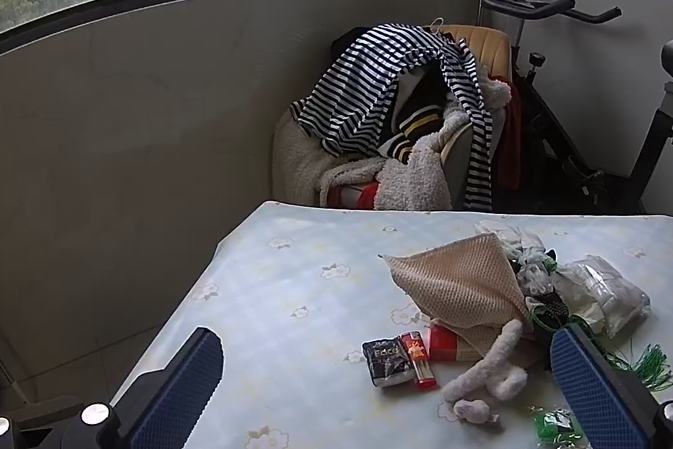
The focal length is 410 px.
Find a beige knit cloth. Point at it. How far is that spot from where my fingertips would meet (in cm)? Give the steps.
Where the fingertips would meet: at (382, 317), depth: about 13.1 cm
Beige knit cloth: at (460, 284), depth: about 45.0 cm
Forward = object depth - fingertip depth = 45.0 - 13.1 = 31.9 cm
Right of the fingertips: about 8.8 cm
Down from the fingertips: about 4.7 cm
Straight-line distance = sqrt(forward^2 + right^2 + down^2) = sqrt(31.9^2 + 8.8^2 + 4.7^2) = 33.4 cm
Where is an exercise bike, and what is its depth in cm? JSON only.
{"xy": [552, 158], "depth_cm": 126.4}
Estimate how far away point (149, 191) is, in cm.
103.7
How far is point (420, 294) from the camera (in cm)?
42.2
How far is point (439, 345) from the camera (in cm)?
43.6
